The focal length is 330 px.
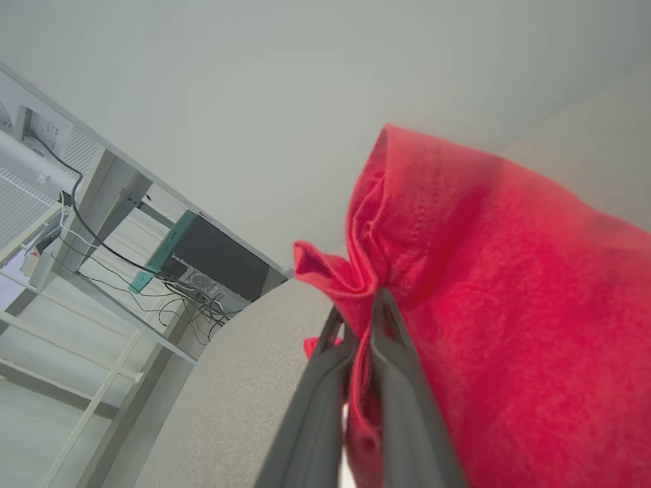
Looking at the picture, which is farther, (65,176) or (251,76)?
(65,176)

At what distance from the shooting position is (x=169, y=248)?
4.762 feet

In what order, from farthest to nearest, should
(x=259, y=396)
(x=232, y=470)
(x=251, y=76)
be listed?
(x=251, y=76) → (x=259, y=396) → (x=232, y=470)

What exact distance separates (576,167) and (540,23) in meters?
0.37

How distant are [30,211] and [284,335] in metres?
2.36

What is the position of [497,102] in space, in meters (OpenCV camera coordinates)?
(0.283, -0.234, 0.540)

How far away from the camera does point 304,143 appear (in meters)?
0.68

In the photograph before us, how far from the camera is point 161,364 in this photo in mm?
2183

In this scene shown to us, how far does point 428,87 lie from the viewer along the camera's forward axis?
557 mm

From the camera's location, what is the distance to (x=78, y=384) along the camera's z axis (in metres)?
1.88

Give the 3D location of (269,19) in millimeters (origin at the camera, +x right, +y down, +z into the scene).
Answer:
(-86, -352, 557)

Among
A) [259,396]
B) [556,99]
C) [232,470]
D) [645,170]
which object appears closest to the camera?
[645,170]

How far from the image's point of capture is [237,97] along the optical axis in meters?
0.66

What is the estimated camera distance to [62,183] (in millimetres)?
1028

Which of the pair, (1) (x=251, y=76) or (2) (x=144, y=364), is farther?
(2) (x=144, y=364)

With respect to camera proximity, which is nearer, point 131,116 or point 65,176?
point 131,116

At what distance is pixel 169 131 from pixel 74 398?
1.84 meters

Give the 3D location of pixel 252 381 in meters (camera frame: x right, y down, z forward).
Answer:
(-0.089, 0.168, 0.406)

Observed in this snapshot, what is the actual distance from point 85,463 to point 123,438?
0.19 meters

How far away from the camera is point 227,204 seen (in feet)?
2.77

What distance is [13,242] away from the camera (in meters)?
1.93

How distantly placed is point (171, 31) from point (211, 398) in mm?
602

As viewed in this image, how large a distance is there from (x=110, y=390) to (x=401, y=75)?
88.68 inches
